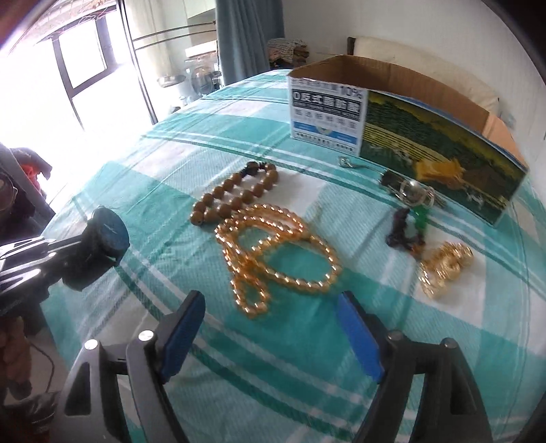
### Is the point at (x=136, y=144) nearer the camera than the point at (x=318, y=348) is? True or false?
false

### Is the point at (x=342, y=347) nearer the camera than the point at (x=149, y=216) is? True or false?
true

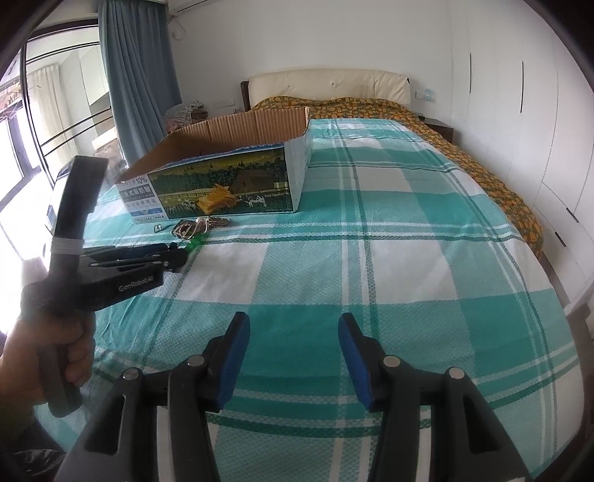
### Is the point at (x=327, y=162) nearer the camera than the point at (x=385, y=224) is? True or false?
false

### Is the point at (x=231, y=136) nearer the camera than the point at (x=351, y=293) is? True or false?
false

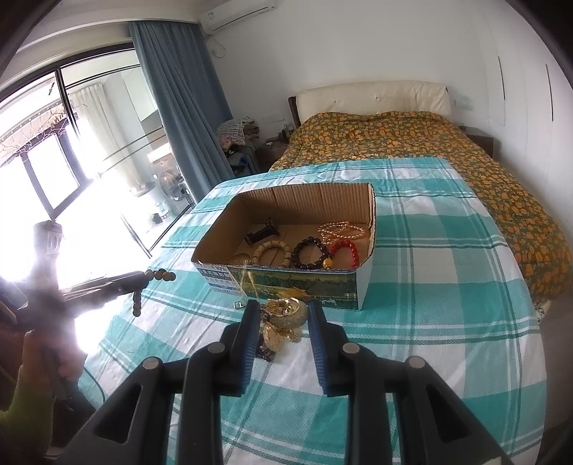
### Is the point at (x=296, y=353) nearer the camera than the point at (x=180, y=114) is? True or false?
true

### Is the point at (x=142, y=169) nearer the camera than the point at (x=282, y=308) is? True or false?
false

